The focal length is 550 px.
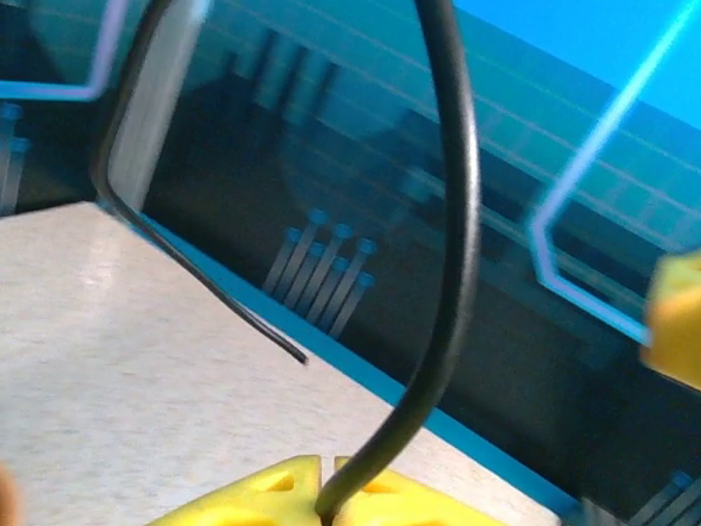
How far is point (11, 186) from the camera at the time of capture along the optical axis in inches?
23.71

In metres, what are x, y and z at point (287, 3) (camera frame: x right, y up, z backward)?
(-0.074, 0.300, -0.640)

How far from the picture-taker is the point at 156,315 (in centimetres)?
58.1

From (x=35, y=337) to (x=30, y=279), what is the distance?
9.1 cm

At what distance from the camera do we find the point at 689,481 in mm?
621

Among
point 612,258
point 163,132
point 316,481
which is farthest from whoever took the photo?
point 163,132

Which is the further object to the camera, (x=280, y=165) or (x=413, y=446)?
(x=280, y=165)

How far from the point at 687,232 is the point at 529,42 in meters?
0.249

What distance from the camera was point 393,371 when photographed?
71.0 cm

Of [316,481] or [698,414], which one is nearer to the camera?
[316,481]

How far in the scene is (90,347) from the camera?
1.623 ft

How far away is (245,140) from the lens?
27.59 inches

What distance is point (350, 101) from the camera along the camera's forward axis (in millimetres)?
644

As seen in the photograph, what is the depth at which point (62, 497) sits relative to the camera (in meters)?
0.359

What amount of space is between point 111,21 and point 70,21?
0.187 feet

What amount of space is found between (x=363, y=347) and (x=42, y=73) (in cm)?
48.8

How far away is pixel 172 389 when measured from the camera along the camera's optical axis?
0.498 meters

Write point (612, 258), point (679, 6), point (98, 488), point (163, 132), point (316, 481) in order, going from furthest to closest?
point (163, 132)
point (612, 258)
point (679, 6)
point (98, 488)
point (316, 481)

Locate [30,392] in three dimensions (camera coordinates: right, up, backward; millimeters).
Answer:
(-260, -105, -421)

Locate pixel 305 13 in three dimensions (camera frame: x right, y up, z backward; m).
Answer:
(-0.052, 0.287, -0.636)

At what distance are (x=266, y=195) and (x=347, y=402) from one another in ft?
0.938

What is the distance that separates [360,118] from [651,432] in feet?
1.604

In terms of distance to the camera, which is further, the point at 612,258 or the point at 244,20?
the point at 244,20
